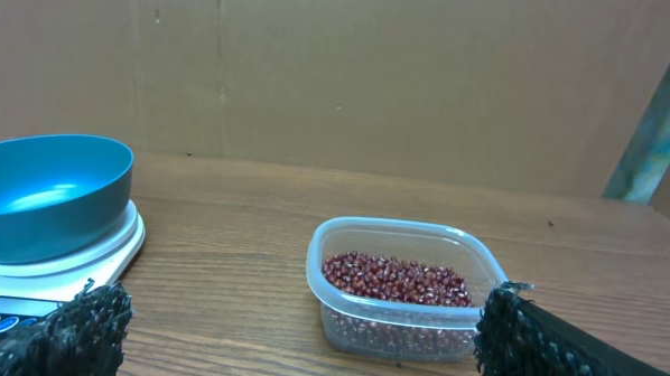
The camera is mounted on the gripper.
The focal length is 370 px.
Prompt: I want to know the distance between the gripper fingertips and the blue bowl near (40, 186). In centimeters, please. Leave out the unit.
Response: 42.3

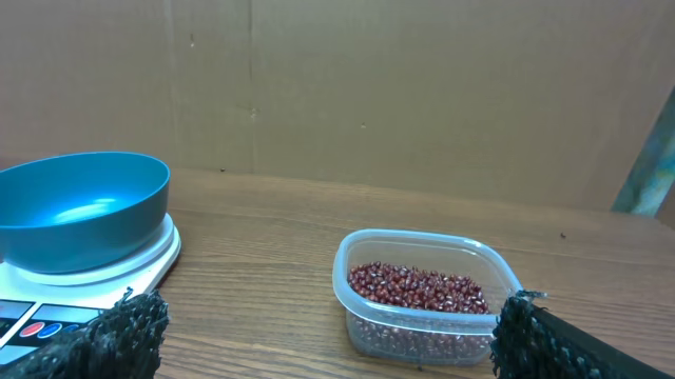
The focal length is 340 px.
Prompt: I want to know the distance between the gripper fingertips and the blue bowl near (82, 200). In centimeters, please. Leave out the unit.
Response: 42.3

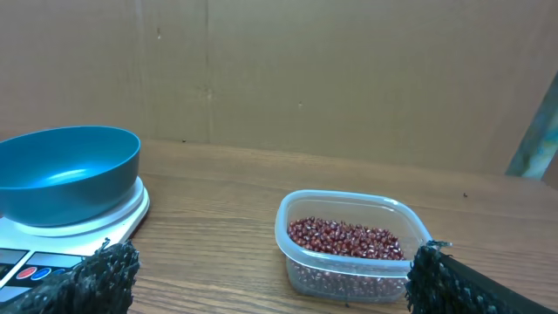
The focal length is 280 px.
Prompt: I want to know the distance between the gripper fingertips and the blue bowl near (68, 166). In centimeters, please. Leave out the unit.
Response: 42.2

